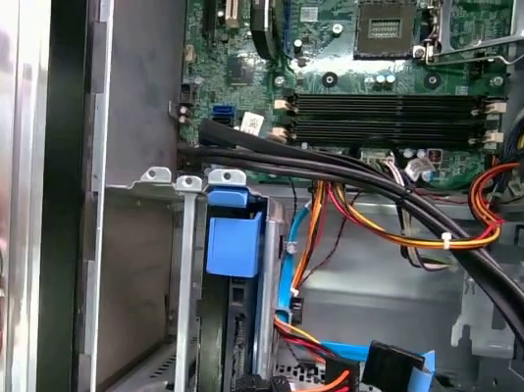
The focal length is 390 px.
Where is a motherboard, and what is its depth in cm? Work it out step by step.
Location: (367, 59)
Opposite edges: (183, 72), (503, 97)
Apparent size = sqrt((503 - 183)**2 + (97 - 72)**2) = 321 px
True size ~ 24.2 cm
Depth = focal length * true size / apparent size = 390 * 24.2 / 321 = 29.4 cm
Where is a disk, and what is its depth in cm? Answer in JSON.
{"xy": [232, 295], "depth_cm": 18.2}
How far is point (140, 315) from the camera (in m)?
0.277
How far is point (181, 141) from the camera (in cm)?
32.2
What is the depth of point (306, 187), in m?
0.314
